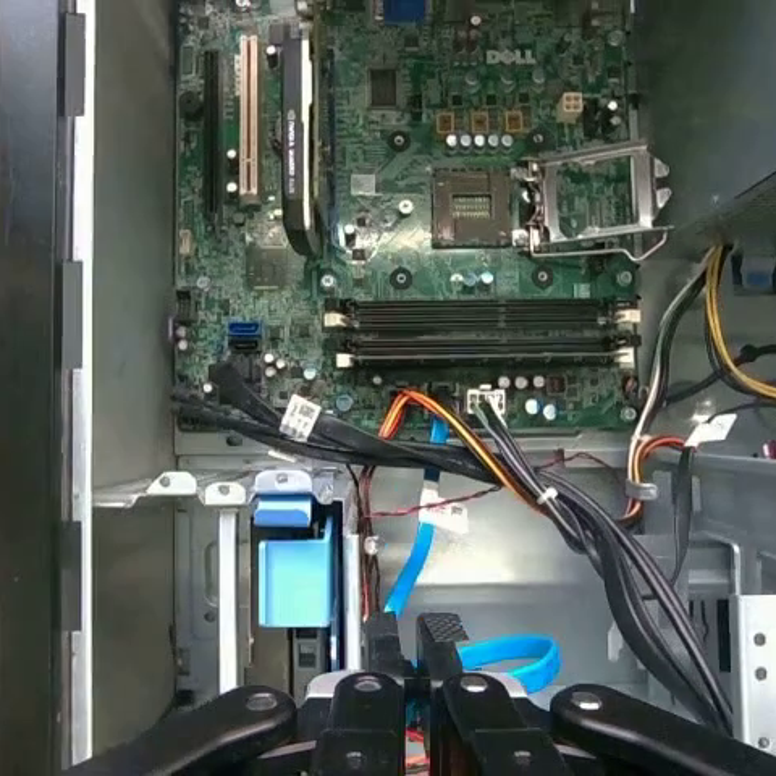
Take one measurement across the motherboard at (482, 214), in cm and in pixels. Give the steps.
True size ≈ 24.4 cm
Edges: (177, 208), (651, 218)
Size in pixels = √((651 - 177)² + (218 - 208)²) = 474 px
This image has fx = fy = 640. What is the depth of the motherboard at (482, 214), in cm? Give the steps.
Distance = focal length · true size / size in pixels = 640 · 24.4 / 474 = 32.9 cm
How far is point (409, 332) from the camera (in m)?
0.33
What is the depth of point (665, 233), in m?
0.32
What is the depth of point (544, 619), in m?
0.35
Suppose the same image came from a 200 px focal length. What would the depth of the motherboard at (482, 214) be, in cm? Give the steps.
Distance = focal length · true size / size in pixels = 200 · 24.4 / 474 = 10.3 cm
